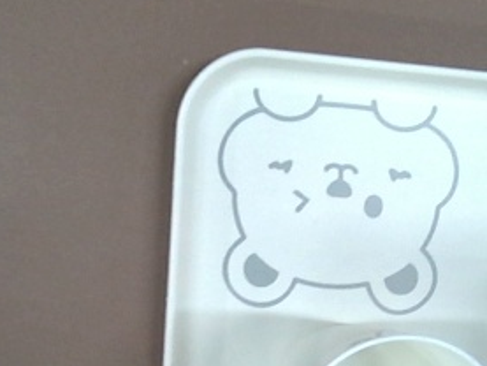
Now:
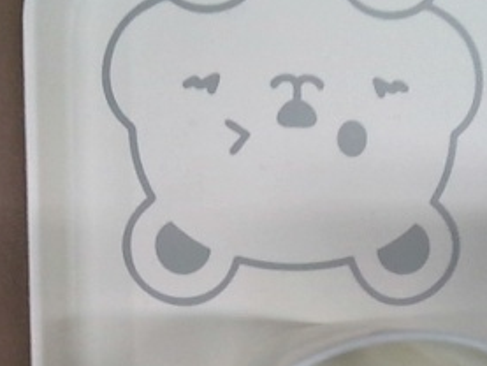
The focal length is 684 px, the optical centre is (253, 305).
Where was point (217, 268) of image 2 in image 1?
[282, 284]
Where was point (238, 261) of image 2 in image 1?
[295, 280]
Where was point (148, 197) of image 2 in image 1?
[241, 237]
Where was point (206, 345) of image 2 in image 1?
[271, 333]
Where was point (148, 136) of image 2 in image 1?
[244, 197]
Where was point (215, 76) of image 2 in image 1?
[289, 162]
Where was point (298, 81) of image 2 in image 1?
[341, 168]
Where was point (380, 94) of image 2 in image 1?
[393, 179]
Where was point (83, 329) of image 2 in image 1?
[194, 319]
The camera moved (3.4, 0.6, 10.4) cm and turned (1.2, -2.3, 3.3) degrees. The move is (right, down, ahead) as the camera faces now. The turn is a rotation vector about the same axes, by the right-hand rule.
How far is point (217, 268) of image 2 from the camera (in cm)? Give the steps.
Match in image 1: (282, 284)
Lens distortion: small
Without the rotation = (282, 284) rotated by (-1.2, 2.3, -3.3) degrees = (309, 296)
Shift in x = 309 - 217 = 92 px
Pixels from centre = 309 - 253 = 56 px
Depth = (focal length * move right - pixels from centre * move ahead) / shift = (684 * 3.4 - 56 * 10.4) / 92 = (2325.6 - 582.4) / 92 = 1743.2 / 92 = 18.9 cm
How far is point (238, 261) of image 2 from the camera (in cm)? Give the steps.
Match in image 1: (295, 280)
Lens distortion: small
Without the rotation = (295, 280) rotated by (-1.2, 2.3, -3.3) degrees = (321, 291)
Shift in x = 321 - 238 = 83 px
Pixels from centre = 321 - 253 = 68 px
Depth = (focal length * move right - pixels from centre * move ahead) / shift = (684 * 3.4 - 68 * 10.4) / 83 = (2325.6 - 707.2) / 83 = 1618.4 / 83 = 19.5 cm
